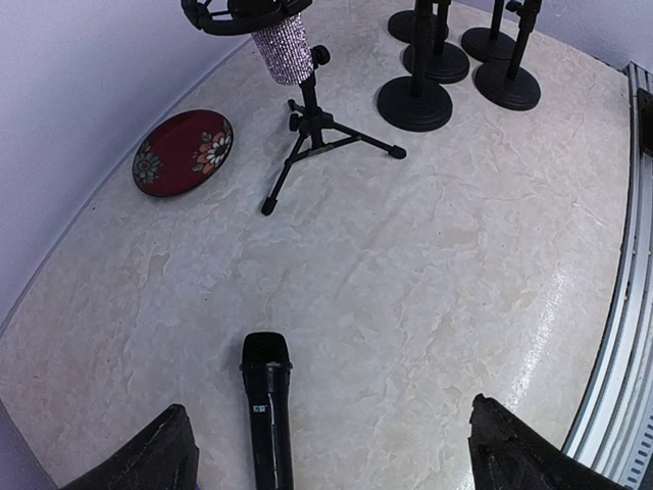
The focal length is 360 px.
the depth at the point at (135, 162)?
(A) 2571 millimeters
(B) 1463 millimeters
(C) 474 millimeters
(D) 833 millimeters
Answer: (C) 474 millimeters
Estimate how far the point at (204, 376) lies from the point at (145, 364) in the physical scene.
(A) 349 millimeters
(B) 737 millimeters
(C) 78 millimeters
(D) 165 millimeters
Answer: (C) 78 millimeters
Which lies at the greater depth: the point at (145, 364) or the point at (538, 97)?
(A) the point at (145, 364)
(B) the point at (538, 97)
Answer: (B) the point at (538, 97)
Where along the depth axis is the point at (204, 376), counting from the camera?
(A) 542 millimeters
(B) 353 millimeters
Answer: (B) 353 millimeters
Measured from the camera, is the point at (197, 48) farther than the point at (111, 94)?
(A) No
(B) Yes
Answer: (B) Yes
